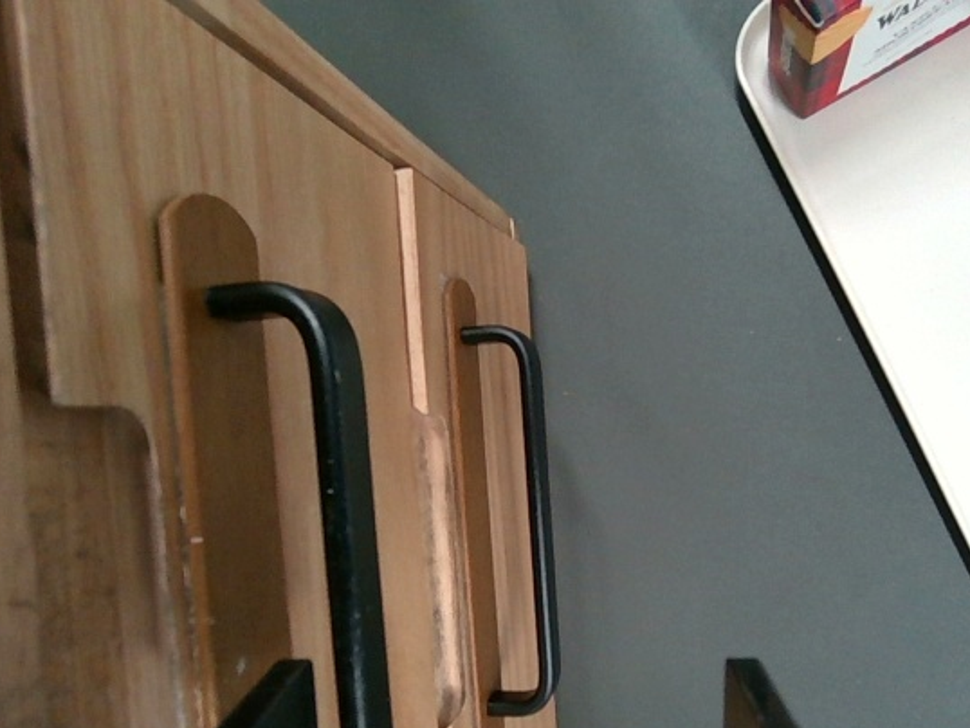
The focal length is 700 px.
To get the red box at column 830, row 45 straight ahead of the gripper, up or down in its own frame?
up
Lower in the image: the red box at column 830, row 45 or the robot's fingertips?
the robot's fingertips
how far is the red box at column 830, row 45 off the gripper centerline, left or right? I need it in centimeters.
right by 12.8 cm
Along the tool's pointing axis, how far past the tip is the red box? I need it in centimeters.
approximately 17.4 cm
